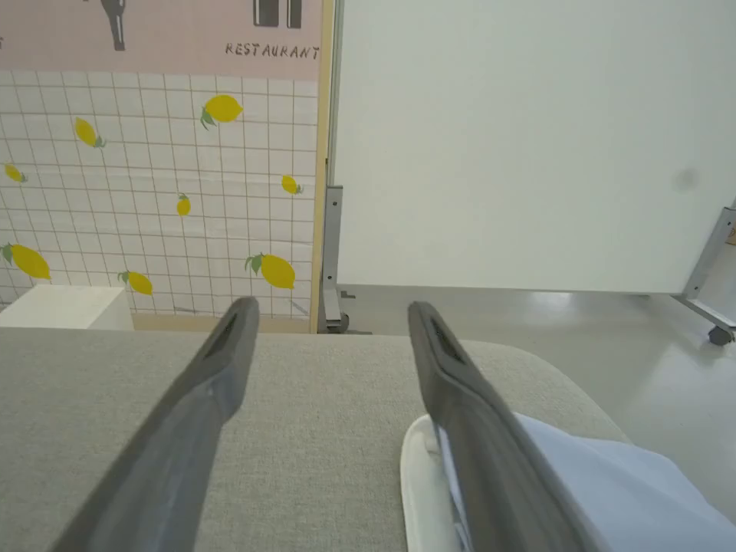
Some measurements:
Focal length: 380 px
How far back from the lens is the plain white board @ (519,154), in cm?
102.7 centimeters
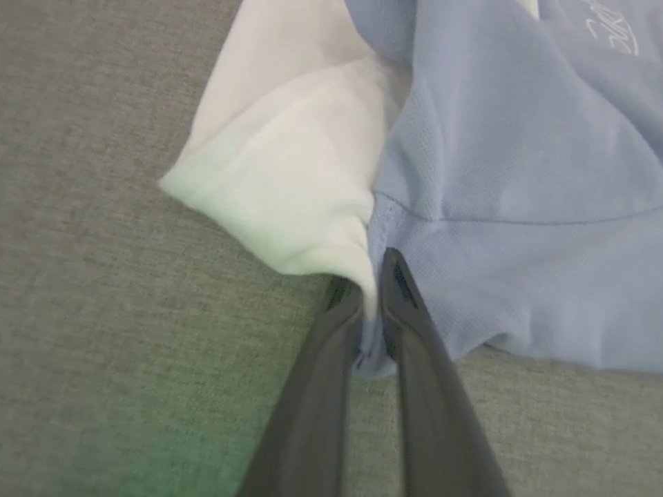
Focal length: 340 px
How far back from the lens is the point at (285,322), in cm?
10.3 centimeters
